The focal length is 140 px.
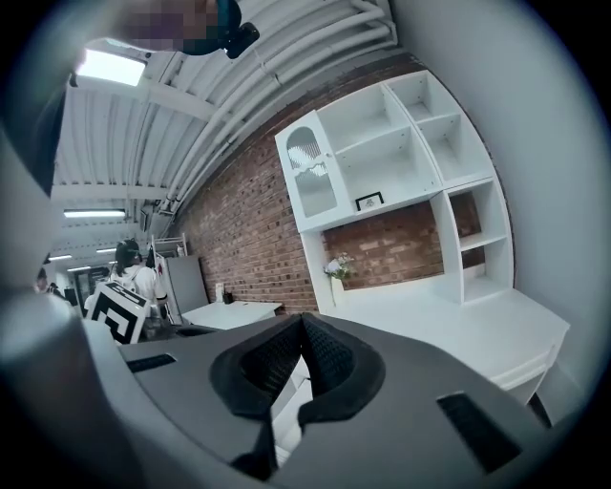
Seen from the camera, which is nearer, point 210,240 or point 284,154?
point 284,154

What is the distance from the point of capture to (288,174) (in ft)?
2.47

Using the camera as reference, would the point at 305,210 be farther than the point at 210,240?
No

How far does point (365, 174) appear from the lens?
780mm

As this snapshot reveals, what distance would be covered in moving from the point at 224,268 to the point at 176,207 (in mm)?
1738

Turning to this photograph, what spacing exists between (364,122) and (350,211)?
66.5 cm

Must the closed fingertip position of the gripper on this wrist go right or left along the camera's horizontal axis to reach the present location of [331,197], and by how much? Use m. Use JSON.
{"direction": "right", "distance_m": 0.134}

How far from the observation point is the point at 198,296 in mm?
1850

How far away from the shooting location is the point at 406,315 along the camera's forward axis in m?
0.52

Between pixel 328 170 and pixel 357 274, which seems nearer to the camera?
pixel 328 170

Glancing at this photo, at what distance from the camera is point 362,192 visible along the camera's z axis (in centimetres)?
80.0

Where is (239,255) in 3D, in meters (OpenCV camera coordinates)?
(-0.715, 0.168, 1.508)

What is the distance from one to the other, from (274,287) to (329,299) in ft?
2.05

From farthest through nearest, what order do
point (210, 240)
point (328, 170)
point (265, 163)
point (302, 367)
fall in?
point (210, 240)
point (265, 163)
point (328, 170)
point (302, 367)

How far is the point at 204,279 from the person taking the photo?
6.637ft

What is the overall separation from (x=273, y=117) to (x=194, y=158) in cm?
140.3

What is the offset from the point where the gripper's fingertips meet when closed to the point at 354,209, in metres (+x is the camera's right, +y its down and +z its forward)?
(0.250, -0.201, 0.562)

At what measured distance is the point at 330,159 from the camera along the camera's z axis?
630mm

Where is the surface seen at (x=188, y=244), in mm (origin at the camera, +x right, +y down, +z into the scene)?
(-2201, 92, 2327)

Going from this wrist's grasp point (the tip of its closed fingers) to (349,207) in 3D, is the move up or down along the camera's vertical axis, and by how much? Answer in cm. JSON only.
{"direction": "up", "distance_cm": 19.5}

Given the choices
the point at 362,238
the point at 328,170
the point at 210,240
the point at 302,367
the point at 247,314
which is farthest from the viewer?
the point at 210,240

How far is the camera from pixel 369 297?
798 millimetres

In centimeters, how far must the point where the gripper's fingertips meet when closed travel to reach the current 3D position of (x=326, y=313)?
77.0

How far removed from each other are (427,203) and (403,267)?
0.41 m

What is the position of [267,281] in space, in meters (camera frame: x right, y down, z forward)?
(-0.345, 0.390, 1.321)

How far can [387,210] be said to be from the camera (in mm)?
705

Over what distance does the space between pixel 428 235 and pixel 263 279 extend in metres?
1.35
